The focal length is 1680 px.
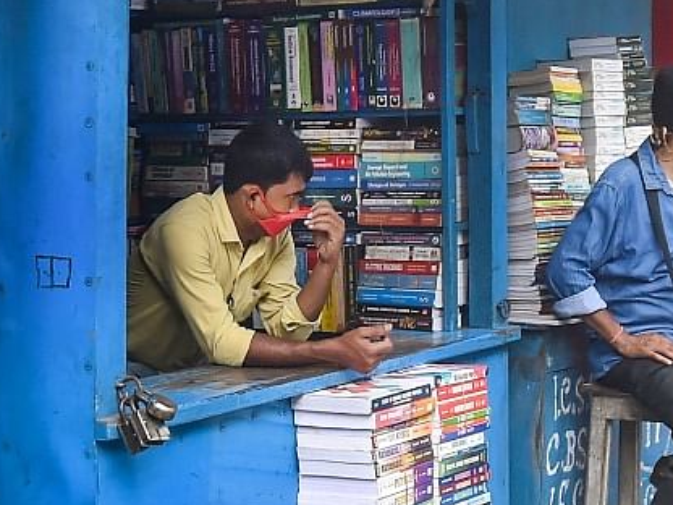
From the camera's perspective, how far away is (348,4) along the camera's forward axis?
19.3 ft

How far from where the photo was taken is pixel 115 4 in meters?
4.07

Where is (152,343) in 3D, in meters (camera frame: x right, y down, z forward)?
(-0.58, 0.29, 5.25)

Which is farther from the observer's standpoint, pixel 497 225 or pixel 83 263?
pixel 497 225

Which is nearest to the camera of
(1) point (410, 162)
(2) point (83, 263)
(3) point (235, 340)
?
(2) point (83, 263)

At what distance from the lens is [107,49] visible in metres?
4.06

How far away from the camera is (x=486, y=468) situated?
529 cm

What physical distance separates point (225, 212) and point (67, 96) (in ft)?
3.72

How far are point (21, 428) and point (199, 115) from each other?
231 cm

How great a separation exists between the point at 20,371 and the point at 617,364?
2.61 metres

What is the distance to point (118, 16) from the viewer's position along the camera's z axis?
4094mm

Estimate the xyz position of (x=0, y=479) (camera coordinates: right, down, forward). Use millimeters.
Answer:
(-845, 574, 4175)

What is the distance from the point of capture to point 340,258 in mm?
5523

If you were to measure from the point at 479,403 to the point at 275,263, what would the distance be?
77cm

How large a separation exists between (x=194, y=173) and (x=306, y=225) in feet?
3.65

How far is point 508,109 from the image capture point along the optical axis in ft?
19.4

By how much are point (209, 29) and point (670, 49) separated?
2554 millimetres

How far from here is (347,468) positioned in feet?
15.2

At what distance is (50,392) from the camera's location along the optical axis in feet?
13.5

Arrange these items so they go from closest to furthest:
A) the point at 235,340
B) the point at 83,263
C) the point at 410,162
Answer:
the point at 83,263 → the point at 235,340 → the point at 410,162

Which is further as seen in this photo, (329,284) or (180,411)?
(329,284)

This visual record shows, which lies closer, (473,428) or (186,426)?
(186,426)

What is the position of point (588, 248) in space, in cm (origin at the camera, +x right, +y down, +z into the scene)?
(85, -2, 587)
